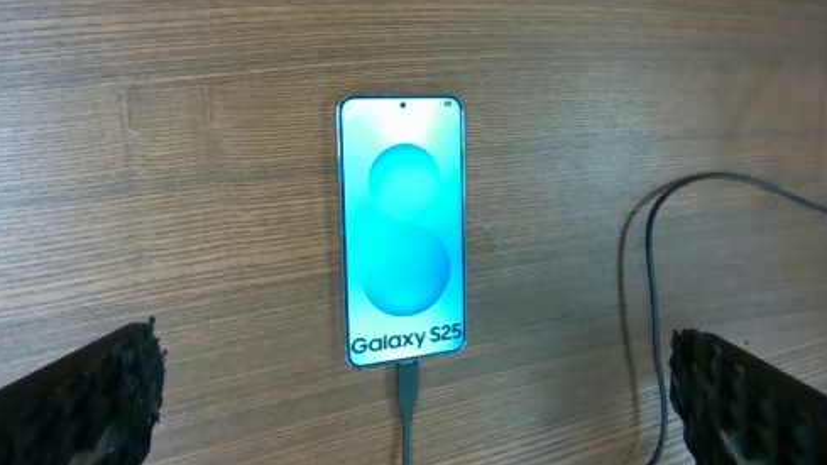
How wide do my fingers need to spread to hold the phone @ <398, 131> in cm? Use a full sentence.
To fit around the phone @ <398, 131>, the fingers should spread 6.8 cm.
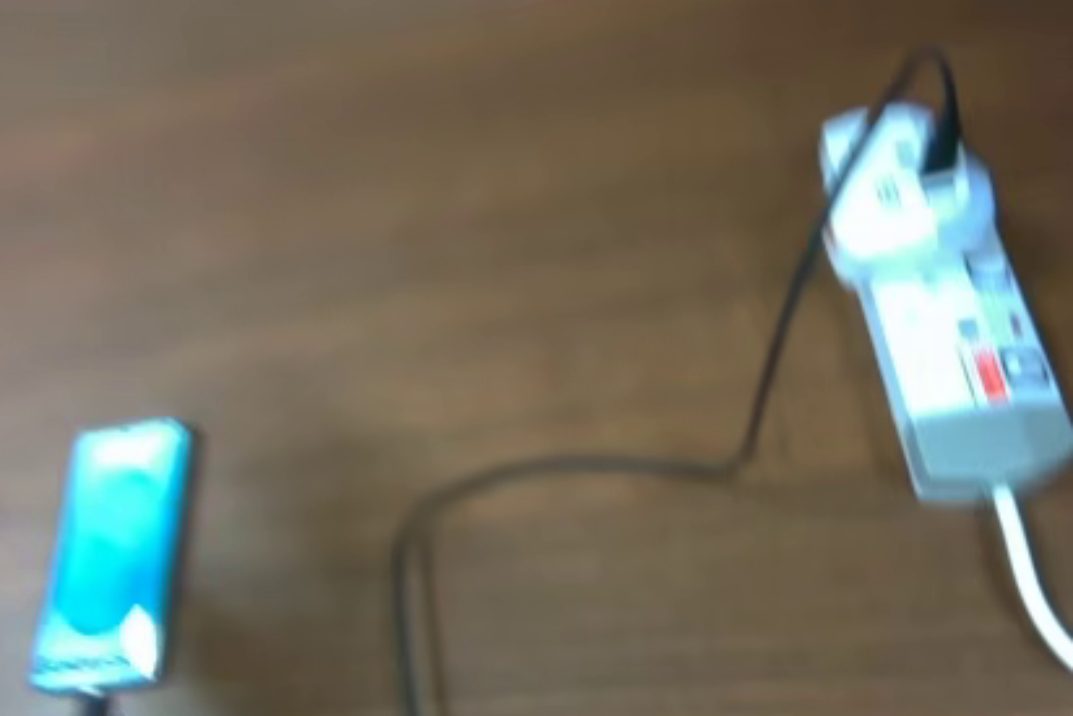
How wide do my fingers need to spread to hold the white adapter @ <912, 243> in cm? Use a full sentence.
To fit around the white adapter @ <912, 243>, the fingers should spread 6.7 cm.
